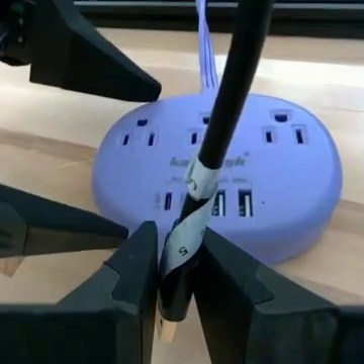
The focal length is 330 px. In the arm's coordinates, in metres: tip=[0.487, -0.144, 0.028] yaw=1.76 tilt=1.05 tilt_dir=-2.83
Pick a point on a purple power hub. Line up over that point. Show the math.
Purple power hub: pixel (227, 182)
Spot straight below the gripper: (190, 283)
Gap right in the picture ≈ 0.021 m
Gap up in the picture ≈ 0.030 m
Picture right, in the arm's axes = (cos(yaw), sin(yaw)) = (cos(1.76), sin(1.76)) = (-0.188, 0.982)
Picture up, in the arm's axes = (-sin(yaw), cos(yaw)) = (-0.982, -0.188)
Move = gap right × picture right + gap up × picture up = 0.021 × (-0.188, 0.982) + 0.030 × (-0.982, -0.188) = (-0.033, 0.015) m
Goal = tip + move = (0.487, -0.144) + (-0.033, 0.015) = (0.454, -0.129) m
Length of the move = √((-0.033)² + 0.015²) = 0.036 m
Already lined up (within 0.02 m)? 0.036 ≥ 0.02, so no
